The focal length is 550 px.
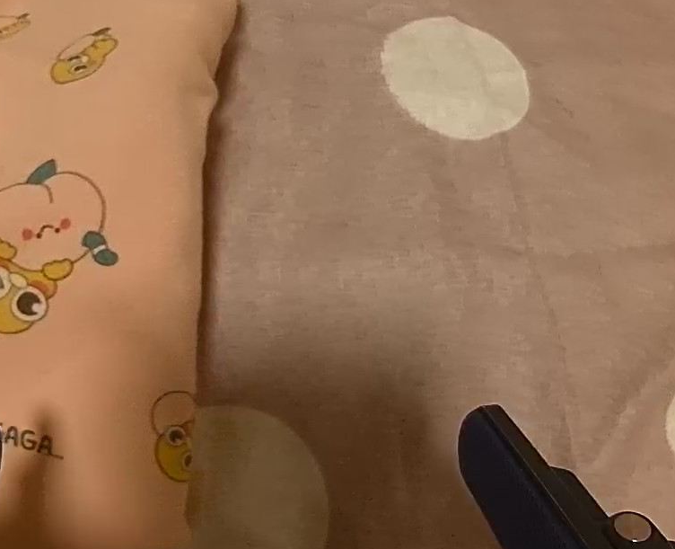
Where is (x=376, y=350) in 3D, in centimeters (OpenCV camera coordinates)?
(1.2, 2.4, 17.2)

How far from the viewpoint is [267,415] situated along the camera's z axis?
161 millimetres

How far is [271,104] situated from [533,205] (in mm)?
106

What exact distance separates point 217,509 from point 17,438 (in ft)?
0.20

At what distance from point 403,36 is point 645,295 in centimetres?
14.4

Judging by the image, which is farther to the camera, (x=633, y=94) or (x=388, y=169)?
(x=633, y=94)

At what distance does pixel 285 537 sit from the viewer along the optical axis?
148 millimetres

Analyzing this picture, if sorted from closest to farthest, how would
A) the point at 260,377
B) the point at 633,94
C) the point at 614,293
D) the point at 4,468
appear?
the point at 4,468 < the point at 260,377 < the point at 614,293 < the point at 633,94

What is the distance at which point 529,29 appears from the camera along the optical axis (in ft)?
0.76

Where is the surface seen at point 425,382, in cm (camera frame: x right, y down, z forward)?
(2.8, 3.3, 17.0)

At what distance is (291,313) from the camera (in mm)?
173

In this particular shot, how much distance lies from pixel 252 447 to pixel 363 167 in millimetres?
103

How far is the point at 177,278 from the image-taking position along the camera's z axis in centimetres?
13.8

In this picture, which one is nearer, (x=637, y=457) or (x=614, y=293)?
(x=637, y=457)

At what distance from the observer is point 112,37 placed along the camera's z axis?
14.7 centimetres

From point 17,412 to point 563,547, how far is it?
0.424 feet

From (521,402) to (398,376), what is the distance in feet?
0.14

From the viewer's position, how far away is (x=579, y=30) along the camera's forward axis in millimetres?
238

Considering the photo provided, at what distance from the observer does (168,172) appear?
0.451 feet

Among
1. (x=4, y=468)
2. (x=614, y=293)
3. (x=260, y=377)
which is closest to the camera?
(x=4, y=468)

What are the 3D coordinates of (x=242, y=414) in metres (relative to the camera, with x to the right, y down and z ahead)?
(-0.027, 0.042, 0.160)

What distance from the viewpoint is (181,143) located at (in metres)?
0.14
